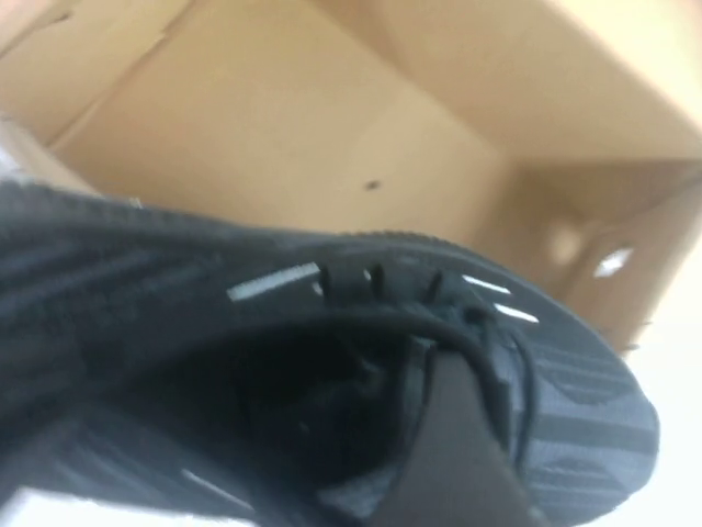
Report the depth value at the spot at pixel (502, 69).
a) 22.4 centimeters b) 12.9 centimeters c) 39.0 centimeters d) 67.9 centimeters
c

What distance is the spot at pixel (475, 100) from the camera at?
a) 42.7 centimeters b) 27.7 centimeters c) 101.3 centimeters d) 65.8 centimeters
a

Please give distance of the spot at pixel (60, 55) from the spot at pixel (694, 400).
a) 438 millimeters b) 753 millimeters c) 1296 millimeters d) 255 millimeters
a

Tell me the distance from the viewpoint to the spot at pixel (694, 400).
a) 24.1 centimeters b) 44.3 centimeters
b

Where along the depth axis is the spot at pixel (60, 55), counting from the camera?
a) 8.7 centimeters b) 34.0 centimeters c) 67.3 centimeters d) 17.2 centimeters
b

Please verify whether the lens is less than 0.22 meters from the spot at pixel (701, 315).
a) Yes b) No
b

